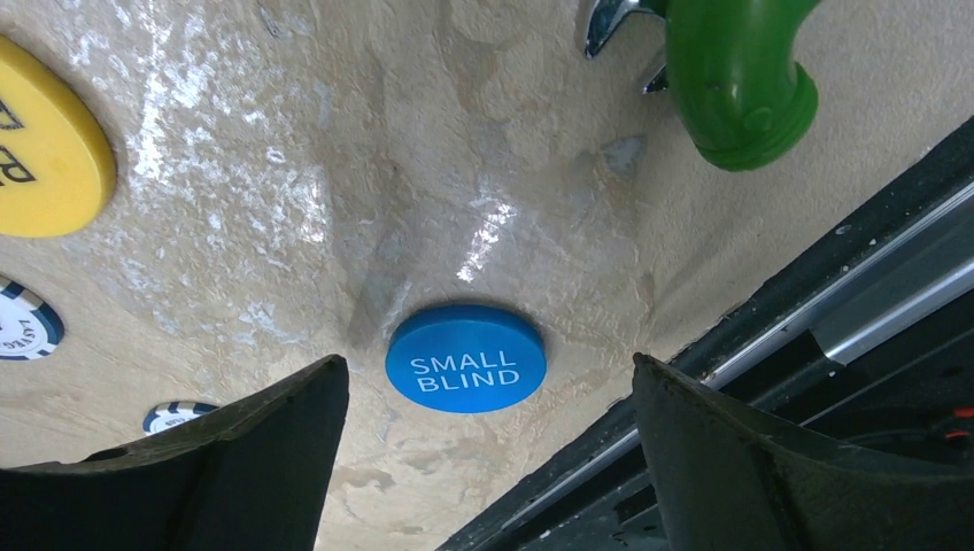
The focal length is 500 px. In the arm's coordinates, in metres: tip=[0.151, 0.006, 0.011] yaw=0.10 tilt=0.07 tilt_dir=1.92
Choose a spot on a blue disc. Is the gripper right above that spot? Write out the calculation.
Blue disc: pixel (465, 357)
Where the gripper would land: (490, 359)
Error right in the picture: about -0.007 m
Error up in the picture: about 0.002 m
Picture right, in the arm's axes = (cos(yaw), sin(yaw)) = (cos(0.10), sin(0.10)) = (0.995, 0.100)
Picture up, in the arm's axes = (-sin(yaw), cos(yaw)) = (-0.100, 0.995)
Move = error right * picture right + error up * picture up = -0.007 * (0.995, 0.100) + 0.002 * (-0.100, 0.995) = (-0.007, 0.001) m
Goal = tip + move = (0.151, 0.006) + (-0.007, 0.001) = (0.144, 0.007) m
Distance to move = sqrt((-0.007)^2 + 0.001^2) = 0.007 m
Lined up (within 0.02 m)? 0.007 < 0.02, so yes
